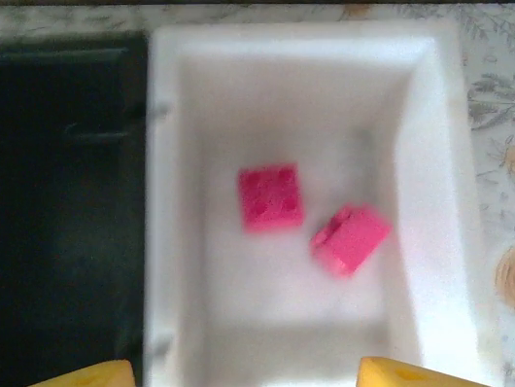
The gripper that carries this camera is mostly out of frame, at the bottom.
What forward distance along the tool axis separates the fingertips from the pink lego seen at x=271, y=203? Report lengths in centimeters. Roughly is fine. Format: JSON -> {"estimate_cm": 11}
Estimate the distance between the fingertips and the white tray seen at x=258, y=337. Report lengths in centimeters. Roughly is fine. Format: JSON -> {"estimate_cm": 12}
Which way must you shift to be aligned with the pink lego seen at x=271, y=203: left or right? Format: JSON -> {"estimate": "right"}
